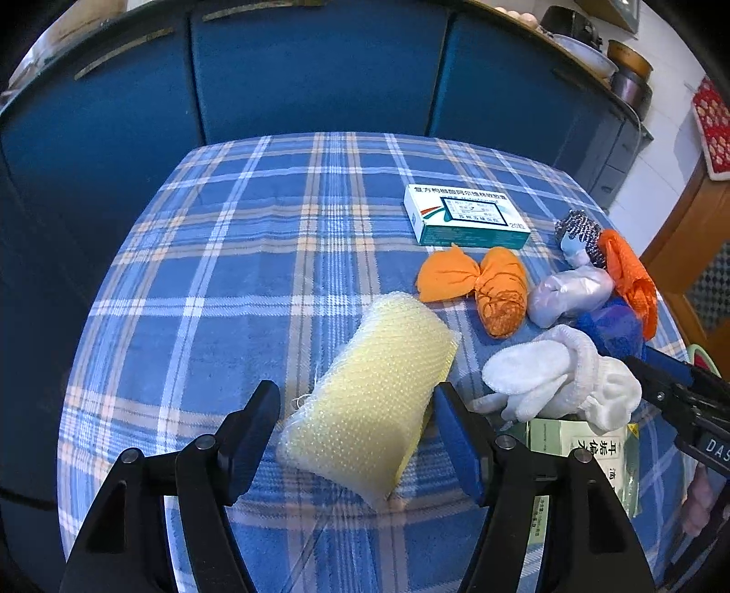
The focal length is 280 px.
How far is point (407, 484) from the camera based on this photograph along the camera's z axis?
103 mm

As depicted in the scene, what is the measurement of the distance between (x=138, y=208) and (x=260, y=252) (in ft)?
1.175

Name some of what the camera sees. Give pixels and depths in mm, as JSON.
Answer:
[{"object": "yellow bubble-wrap roll", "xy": [373, 388], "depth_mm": 99}, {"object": "plaid table", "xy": [228, 273], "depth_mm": 162}]

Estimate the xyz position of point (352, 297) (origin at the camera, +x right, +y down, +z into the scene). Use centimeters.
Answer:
(-0.4, -0.8, 15.7)

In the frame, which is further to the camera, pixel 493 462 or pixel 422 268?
pixel 422 268

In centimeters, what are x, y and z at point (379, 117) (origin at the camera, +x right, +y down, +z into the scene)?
(3.3, -32.0, 38.4)

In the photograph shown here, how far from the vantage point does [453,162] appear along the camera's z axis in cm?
27.0

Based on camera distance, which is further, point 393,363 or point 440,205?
point 440,205

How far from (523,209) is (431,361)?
21.4cm

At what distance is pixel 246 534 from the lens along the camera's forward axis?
0.084m

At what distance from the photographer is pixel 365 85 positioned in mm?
329

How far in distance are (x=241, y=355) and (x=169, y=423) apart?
54mm

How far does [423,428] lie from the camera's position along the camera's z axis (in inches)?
4.18

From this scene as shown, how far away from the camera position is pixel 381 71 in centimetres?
31.3

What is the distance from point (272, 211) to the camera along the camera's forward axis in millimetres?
198

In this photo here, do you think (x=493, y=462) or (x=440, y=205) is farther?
(x=440, y=205)

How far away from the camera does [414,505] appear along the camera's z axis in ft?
0.322

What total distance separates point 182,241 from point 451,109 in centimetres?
48.8
